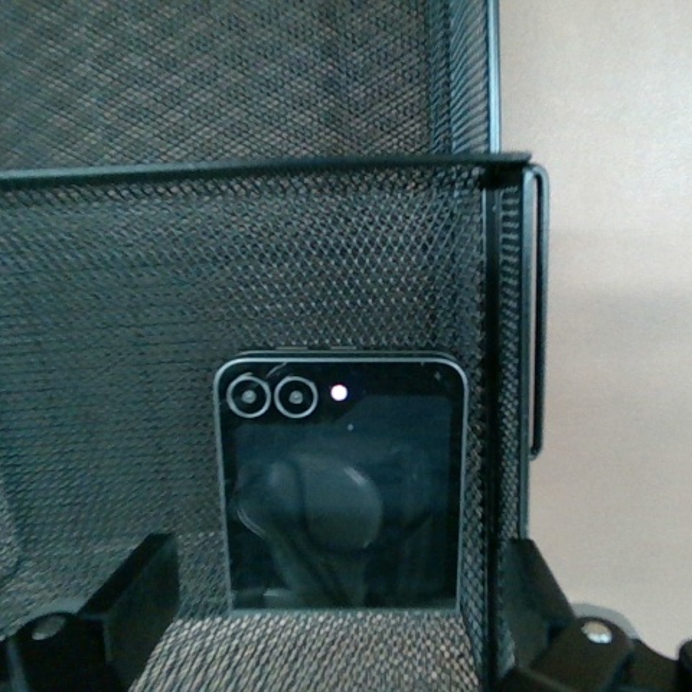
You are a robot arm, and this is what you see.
Sideways adjustment for the folded black phone near (340, 483) (cm)?
left: 0.2 centimeters
Check the wrist cam and decide if the hand goes up or down to aim at the folded black phone near (340, 483).
up
